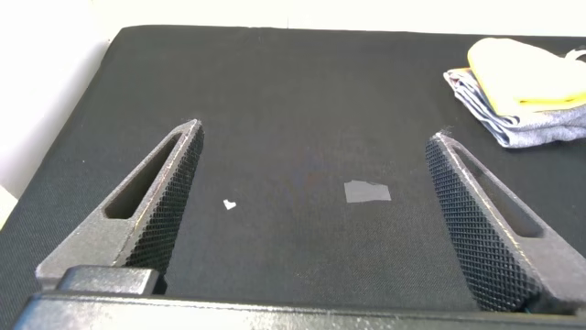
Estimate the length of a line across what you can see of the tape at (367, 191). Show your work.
Physical size ≈ 6.1 cm
Opposite edges: (344, 192), (388, 189)
Size in pixels = √((388 − 344)² + (192 − 189)²) = 44 px
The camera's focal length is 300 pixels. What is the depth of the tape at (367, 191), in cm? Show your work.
Depth = focal length × physical size / size in pixels = 300 × 6.1 / 44 = 41.6 cm
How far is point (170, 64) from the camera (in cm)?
58.7
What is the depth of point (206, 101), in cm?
51.6
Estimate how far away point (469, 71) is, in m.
0.555
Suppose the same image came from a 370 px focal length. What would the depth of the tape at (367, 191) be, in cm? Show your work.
Depth = focal length × physical size / size in pixels = 370 × 6.1 / 44 = 51.3 cm
